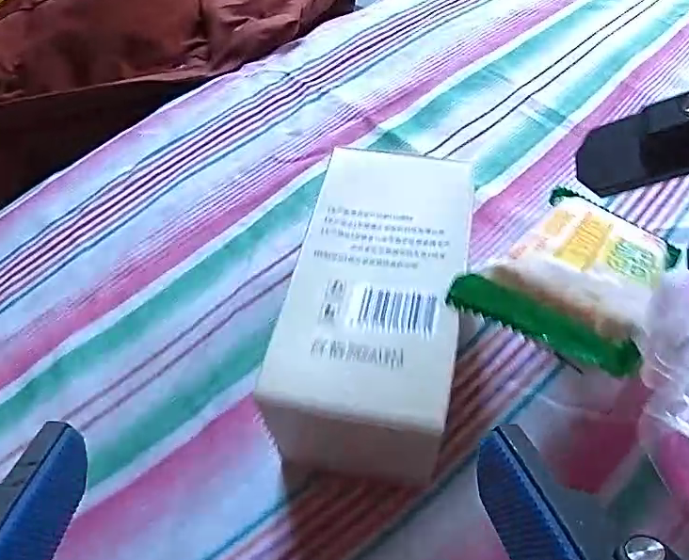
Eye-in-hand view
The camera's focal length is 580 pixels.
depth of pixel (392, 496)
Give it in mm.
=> 178 millimeters
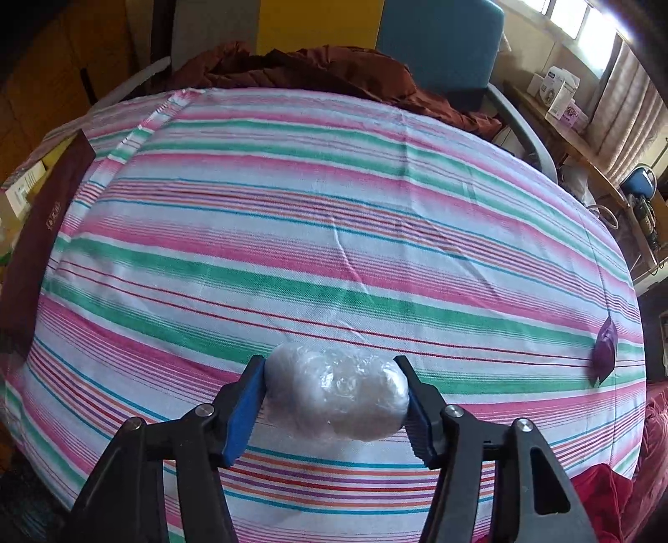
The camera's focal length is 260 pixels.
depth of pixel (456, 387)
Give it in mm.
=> 142 millimeters
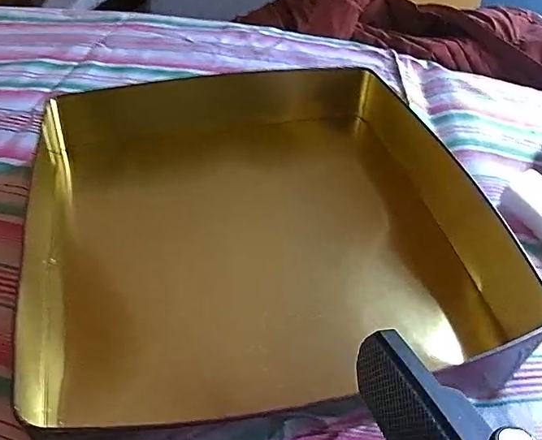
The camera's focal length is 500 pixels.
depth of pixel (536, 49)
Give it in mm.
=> 655 millimeters
